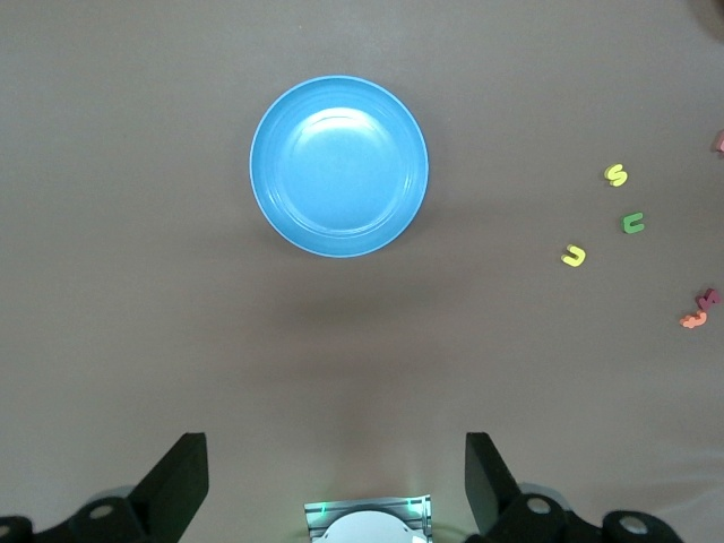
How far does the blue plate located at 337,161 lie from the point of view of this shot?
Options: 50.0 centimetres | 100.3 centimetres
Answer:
50.0 centimetres
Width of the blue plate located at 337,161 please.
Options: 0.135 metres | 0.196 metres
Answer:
0.196 metres
